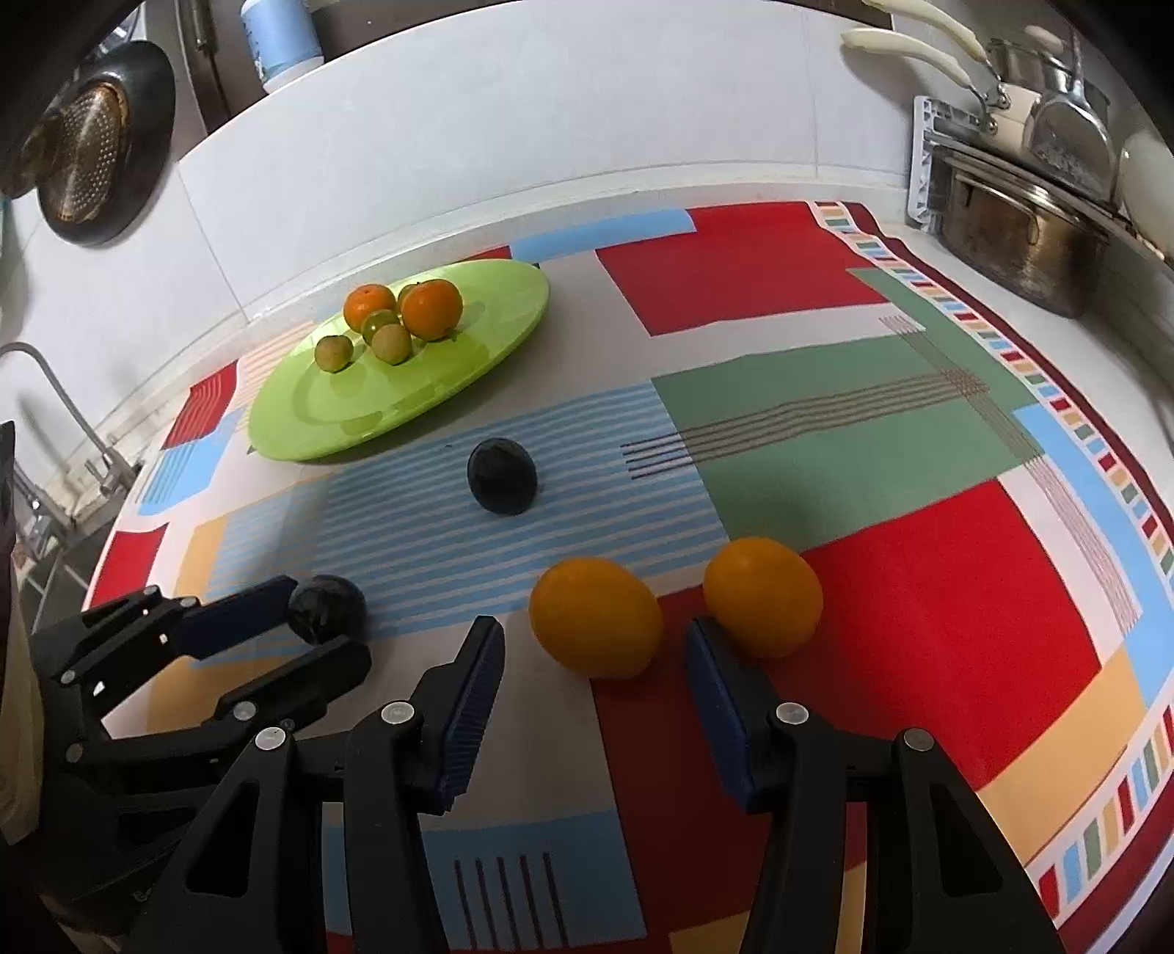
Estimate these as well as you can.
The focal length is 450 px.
the dark purple round fruit at pixel (503, 478) vs the green plate nearer camera: the dark purple round fruit
the large orange at pixel (760, 588) depth from viewpoint: 11 centimetres
